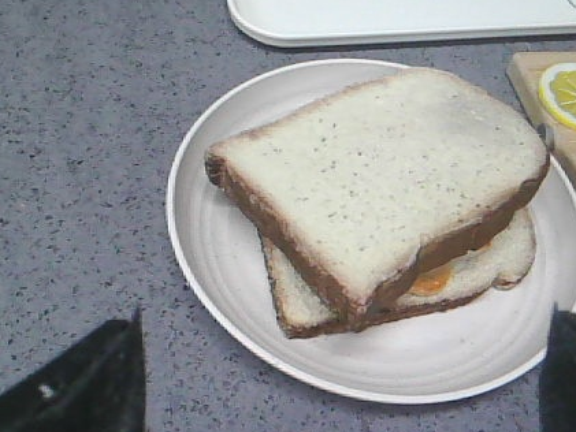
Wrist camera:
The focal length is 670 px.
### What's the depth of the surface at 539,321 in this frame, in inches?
11.7in.

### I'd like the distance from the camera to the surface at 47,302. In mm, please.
295mm.

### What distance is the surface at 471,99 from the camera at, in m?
0.329m.

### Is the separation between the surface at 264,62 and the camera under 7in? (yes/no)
No.

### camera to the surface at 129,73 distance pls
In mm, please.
385mm.

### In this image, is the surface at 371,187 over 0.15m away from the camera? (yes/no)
Yes.

